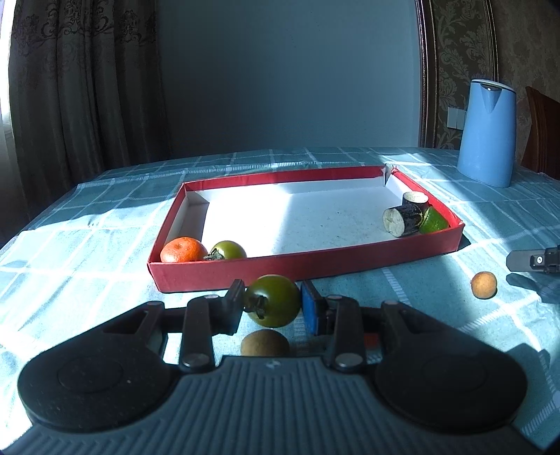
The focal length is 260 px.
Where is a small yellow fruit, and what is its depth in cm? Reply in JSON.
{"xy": [483, 283], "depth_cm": 16.7}
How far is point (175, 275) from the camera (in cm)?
20.1
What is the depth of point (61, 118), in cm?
61.0
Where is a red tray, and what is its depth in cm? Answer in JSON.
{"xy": [345, 200], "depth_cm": 35.7}
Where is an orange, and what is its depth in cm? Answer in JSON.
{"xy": [183, 248], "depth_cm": 21.3}
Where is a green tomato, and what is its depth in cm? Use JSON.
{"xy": [277, 296], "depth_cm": 13.3}
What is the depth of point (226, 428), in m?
0.039
